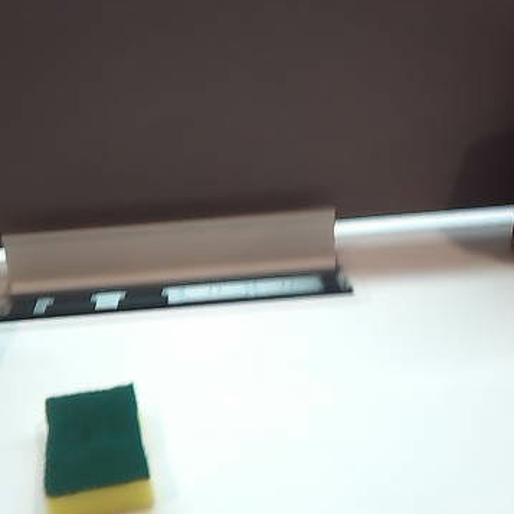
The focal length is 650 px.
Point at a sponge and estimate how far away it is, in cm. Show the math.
Pixel: (97, 470)
Edges: (45, 463), (141, 445)
Size in pixels = √((141 − 45)² + (463 − 445)²) = 98 px
True size ≈ 6.6 cm
Depth = focal length × true size / size in pixels = 650 × 6.6 / 98 = 43.8 cm
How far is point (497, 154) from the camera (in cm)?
74.4
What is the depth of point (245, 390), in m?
0.545
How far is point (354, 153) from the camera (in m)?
0.733
